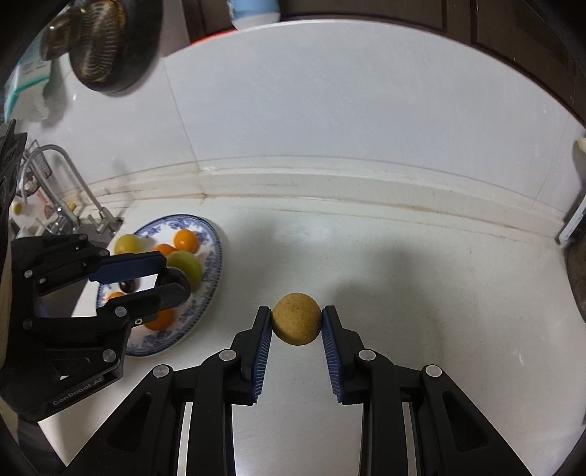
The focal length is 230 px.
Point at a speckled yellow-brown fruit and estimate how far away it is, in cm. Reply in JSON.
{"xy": [297, 319], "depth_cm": 10.8}
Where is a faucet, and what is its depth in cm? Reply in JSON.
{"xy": [108, 219], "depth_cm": 34.2}
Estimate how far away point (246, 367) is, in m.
0.07
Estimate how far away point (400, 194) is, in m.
0.29
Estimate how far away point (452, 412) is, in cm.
4.5
